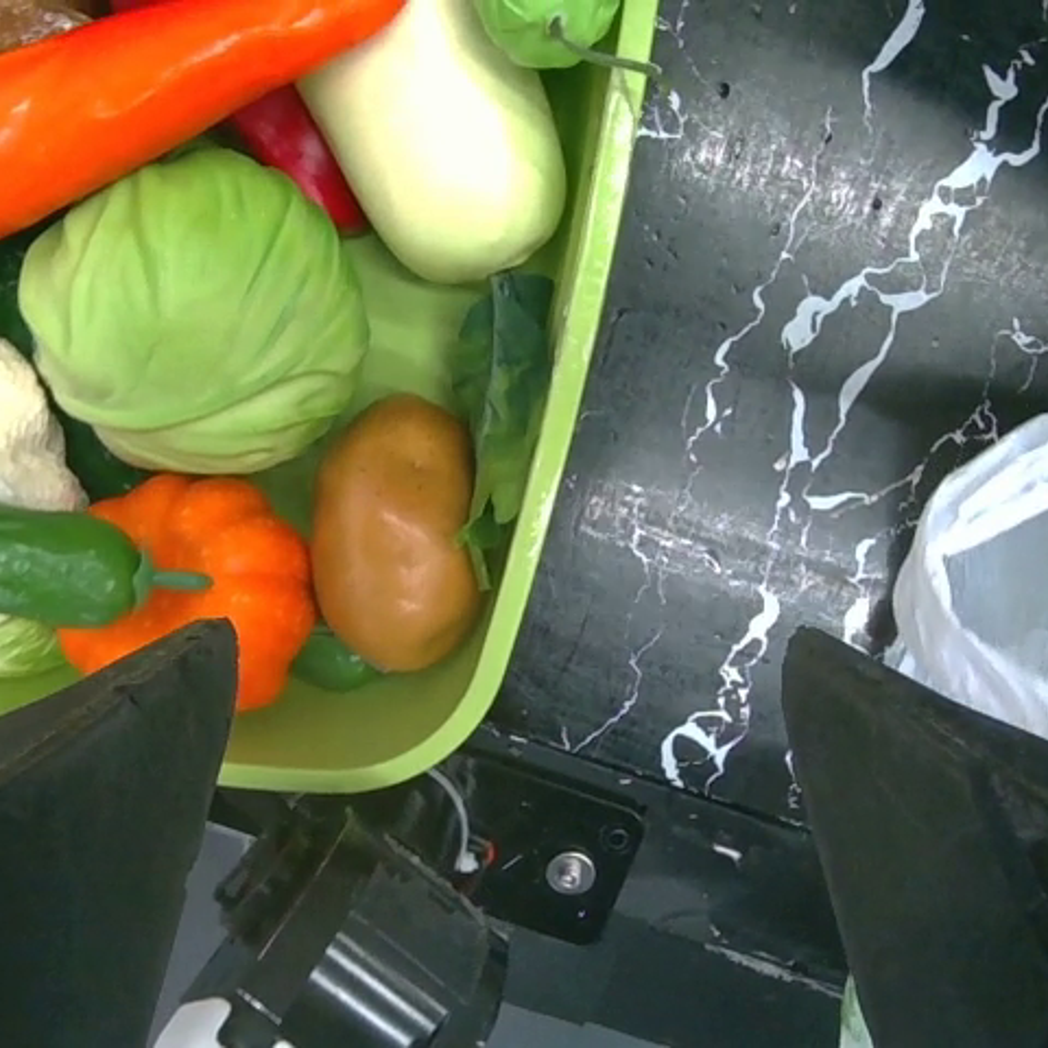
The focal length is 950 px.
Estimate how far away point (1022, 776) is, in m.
0.085
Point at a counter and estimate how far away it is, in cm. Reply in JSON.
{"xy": [837, 328], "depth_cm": 32.7}
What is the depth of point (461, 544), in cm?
29.2
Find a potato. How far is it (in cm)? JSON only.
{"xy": [394, 531], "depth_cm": 28.7}
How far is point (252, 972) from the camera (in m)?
0.245
